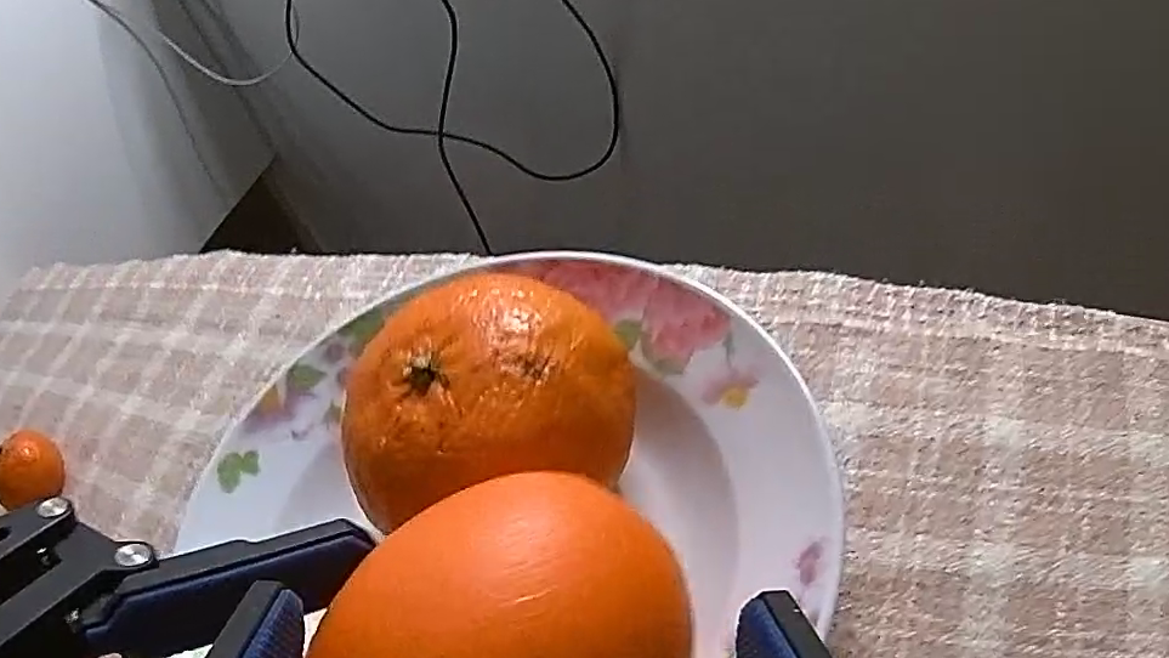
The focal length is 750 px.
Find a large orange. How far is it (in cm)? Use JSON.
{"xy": [492, 375], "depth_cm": 16.2}
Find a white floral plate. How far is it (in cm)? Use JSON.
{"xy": [735, 468], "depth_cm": 17.4}
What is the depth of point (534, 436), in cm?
15.8
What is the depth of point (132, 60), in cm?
55.2
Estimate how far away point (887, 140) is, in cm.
45.8
